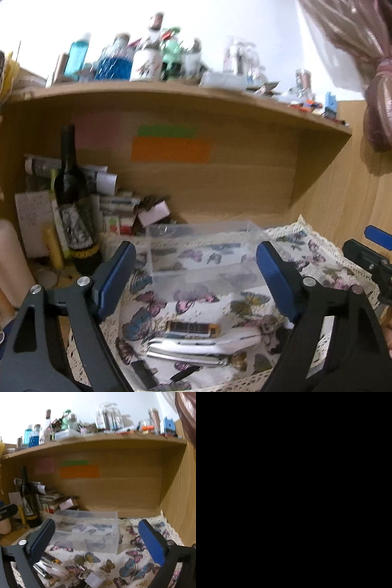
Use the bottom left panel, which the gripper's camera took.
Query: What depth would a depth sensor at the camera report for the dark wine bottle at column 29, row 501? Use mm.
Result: 385
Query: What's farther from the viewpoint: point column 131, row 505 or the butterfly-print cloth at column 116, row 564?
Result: point column 131, row 505
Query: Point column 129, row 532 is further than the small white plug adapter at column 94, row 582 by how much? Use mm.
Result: 212
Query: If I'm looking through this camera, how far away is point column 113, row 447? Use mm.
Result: 377
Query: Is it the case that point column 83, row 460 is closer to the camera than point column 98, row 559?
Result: nope
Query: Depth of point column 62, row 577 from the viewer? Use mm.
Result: 175
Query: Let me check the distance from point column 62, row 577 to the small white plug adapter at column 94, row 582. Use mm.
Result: 78
